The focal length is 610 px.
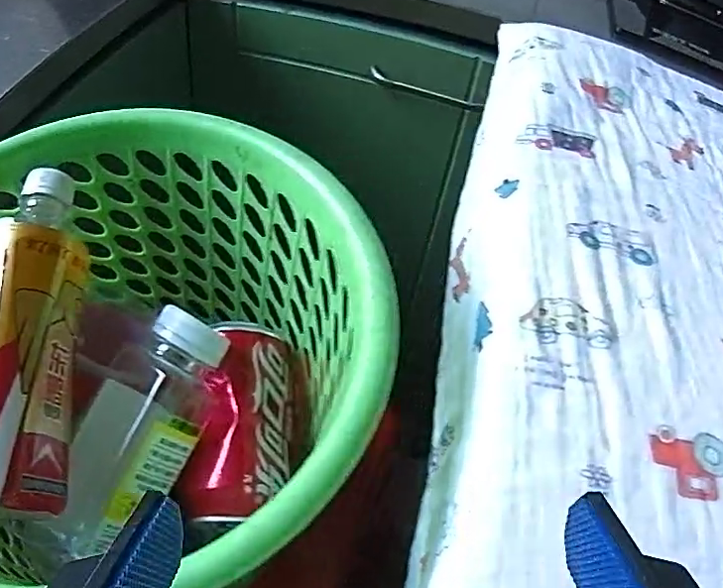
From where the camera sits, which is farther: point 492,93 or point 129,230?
point 492,93

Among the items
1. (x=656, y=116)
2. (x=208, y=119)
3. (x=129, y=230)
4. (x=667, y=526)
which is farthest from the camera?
(x=656, y=116)

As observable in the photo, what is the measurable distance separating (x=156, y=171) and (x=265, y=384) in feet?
0.456

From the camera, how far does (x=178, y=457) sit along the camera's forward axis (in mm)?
296

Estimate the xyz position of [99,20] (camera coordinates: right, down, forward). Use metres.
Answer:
(-0.225, -0.239, 0.457)

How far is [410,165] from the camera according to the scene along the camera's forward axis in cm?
67.6

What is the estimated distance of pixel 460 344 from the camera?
11.70 inches

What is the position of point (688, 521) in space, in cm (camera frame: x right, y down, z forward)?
(13.6, 9.2, 21.5)

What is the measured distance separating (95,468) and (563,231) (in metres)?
0.274

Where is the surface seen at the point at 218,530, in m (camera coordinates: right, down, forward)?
(-0.075, 0.122, 0.295)

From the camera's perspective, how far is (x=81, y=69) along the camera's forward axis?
1.544 feet

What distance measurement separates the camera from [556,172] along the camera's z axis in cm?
34.7

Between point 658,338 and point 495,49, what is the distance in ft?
1.264

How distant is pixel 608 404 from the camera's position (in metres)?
0.247

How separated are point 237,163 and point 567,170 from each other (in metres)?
0.192

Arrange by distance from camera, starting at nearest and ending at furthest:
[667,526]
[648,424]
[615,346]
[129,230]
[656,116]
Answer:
[667,526]
[648,424]
[615,346]
[129,230]
[656,116]

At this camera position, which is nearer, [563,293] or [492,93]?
[563,293]

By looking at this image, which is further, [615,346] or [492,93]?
[492,93]

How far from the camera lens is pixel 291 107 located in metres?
0.663

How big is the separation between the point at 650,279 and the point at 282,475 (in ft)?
0.730

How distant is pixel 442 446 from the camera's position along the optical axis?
0.263 metres

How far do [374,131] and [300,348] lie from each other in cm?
36.9

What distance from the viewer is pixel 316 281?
1.030 ft
